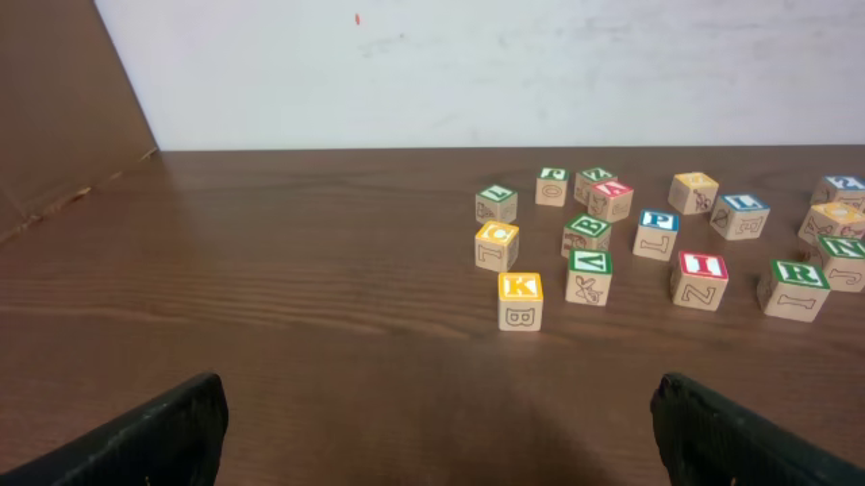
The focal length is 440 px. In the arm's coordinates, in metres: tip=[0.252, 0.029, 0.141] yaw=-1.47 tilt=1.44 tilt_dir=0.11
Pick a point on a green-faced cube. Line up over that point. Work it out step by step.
Green-faced cube: at (794, 285)
Spot straight below the gripper: below the picture
Gap right in the picture ≈ 0.237 m
Gap up in the picture ≈ 0.170 m
Picture right, in the arm's axes = (cos(yaw), sin(yaw)) = (cos(-1.47), sin(-1.47)) = (0.101, -0.995)
Picture up, in the arm's axes = (-sin(yaw), cos(yaw)) = (0.995, 0.101)
Move = gap right × picture right + gap up × picture up = 0.237 × (0.101, -0.995) + 0.170 × (0.995, 0.101) = (0.193, -0.219) m
Target = tip + move = (0.252, 0.029) + (0.193, -0.219) = (0.445, -0.190) m
Length of the move = √(0.193² + (-0.219)²) = 0.292 m
Lined up before moving (within 0.02 m)? 0.292 ≥ 0.02, so no
